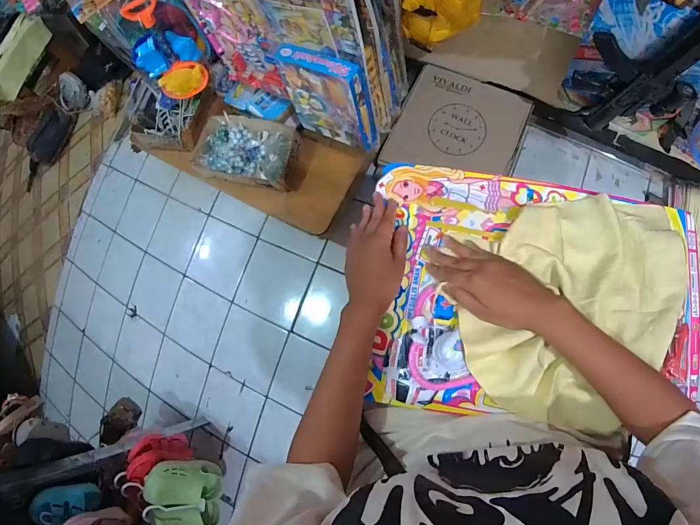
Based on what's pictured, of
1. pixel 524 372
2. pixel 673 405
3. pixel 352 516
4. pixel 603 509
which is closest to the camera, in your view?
pixel 603 509

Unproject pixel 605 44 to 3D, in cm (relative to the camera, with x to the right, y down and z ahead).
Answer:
(40.7, -37.3, 49.6)

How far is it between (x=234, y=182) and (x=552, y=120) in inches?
34.71

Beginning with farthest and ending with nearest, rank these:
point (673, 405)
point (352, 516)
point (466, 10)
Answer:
1. point (466, 10)
2. point (673, 405)
3. point (352, 516)

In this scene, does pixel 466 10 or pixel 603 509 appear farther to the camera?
pixel 466 10

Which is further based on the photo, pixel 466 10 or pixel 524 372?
pixel 466 10

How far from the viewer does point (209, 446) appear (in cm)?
103.5

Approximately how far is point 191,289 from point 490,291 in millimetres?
1000

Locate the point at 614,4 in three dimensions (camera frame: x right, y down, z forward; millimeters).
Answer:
(392, -416, 431)

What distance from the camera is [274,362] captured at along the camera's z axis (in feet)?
3.475

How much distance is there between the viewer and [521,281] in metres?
0.381

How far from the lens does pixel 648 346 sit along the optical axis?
1.185 feet

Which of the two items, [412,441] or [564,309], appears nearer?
[564,309]

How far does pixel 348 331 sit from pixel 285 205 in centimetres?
62.0

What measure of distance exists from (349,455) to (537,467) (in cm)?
19.7

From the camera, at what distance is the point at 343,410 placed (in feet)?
1.294

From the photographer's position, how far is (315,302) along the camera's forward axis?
105.7 centimetres

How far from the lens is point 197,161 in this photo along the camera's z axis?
0.952 meters

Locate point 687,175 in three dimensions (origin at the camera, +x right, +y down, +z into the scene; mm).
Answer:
(997, -267, 868)

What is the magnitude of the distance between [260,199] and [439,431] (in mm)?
750

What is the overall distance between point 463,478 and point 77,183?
175.3 cm

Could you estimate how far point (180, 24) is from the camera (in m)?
0.727

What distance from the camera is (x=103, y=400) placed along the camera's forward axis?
117.4 centimetres
